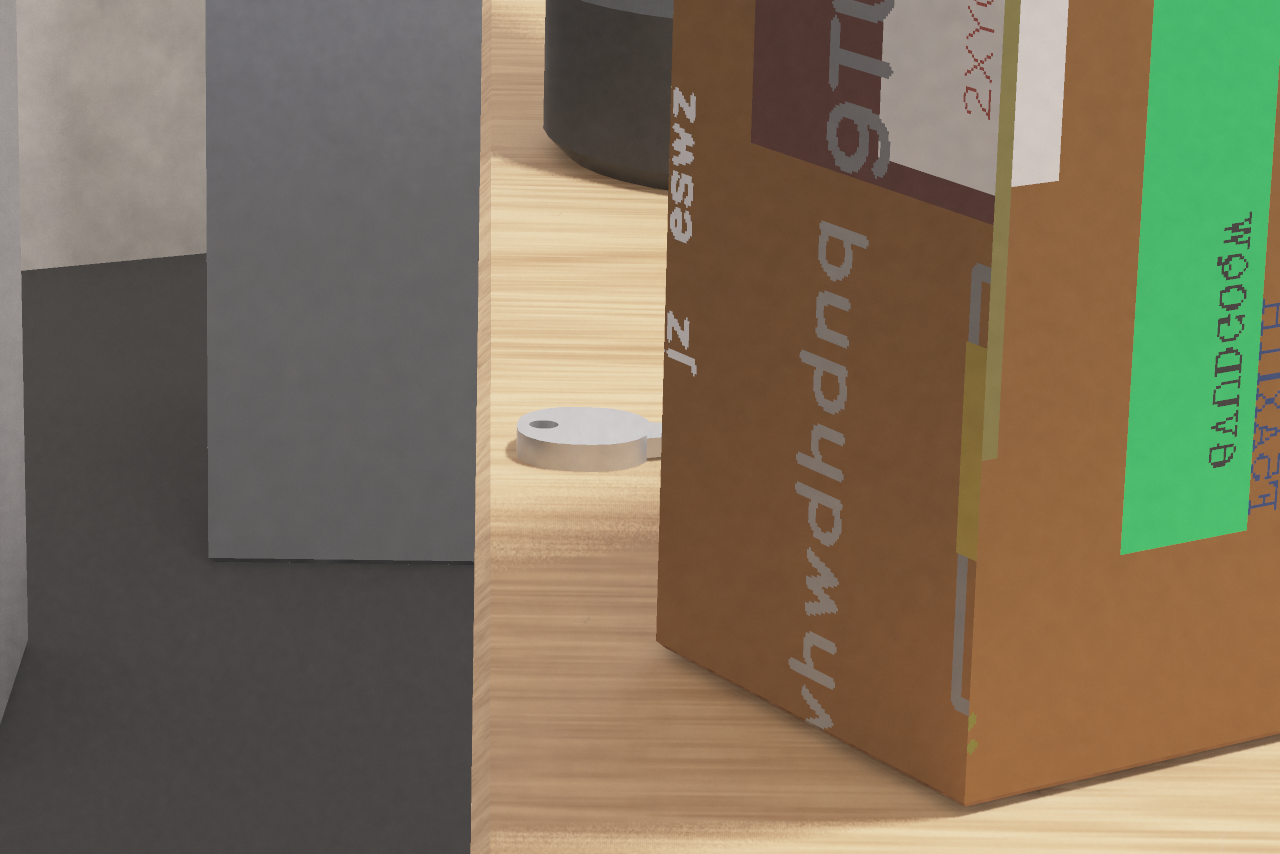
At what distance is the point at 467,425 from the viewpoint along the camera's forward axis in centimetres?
268.2

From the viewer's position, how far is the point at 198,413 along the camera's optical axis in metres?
3.039

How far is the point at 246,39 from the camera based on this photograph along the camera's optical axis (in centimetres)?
260.4

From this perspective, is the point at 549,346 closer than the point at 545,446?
No

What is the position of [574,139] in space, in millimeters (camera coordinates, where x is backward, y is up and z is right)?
(-716, 50, -11)

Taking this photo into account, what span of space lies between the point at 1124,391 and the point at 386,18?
2200 mm

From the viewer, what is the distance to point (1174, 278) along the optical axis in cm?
42.9

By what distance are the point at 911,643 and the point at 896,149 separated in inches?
2.08

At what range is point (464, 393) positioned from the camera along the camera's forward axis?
8.778ft

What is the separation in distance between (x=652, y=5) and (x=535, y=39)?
13.9 cm

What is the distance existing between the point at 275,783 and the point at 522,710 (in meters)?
1.886

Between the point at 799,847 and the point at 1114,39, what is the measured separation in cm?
8.9

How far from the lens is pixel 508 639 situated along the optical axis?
482mm

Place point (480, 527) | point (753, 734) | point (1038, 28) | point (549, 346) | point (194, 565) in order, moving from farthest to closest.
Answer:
point (194, 565) → point (549, 346) → point (480, 527) → point (753, 734) → point (1038, 28)

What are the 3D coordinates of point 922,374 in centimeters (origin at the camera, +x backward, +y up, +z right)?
(-42.7, 0.5, 2.9)

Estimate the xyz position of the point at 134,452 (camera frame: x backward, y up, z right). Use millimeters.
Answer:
(-2940, -18, -363)

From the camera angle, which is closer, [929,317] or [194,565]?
[929,317]

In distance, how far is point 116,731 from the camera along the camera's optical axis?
240.1cm

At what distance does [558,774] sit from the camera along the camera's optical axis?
0.440m

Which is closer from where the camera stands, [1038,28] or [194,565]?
[1038,28]

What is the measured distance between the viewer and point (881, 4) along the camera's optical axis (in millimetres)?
424

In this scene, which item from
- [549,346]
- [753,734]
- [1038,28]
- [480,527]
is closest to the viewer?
[1038,28]
